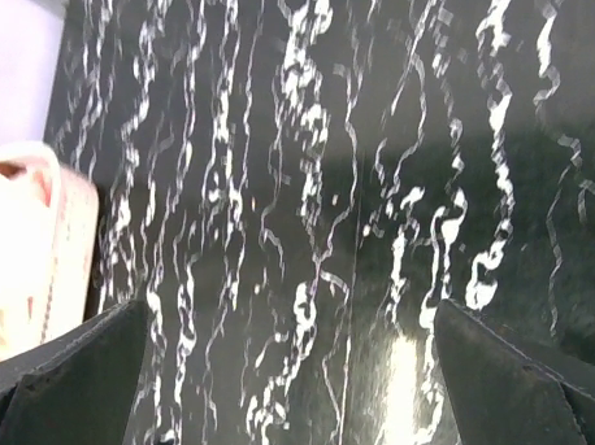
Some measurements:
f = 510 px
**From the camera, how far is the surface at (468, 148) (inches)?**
17.8 inches or so.

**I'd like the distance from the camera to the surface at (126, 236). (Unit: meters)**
0.674 meters.

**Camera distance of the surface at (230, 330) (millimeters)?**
Around 548 millimeters.

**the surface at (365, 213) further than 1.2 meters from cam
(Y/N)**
N

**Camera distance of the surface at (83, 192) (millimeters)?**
It's about 692 millimeters away.

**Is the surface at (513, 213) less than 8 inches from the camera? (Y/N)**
N

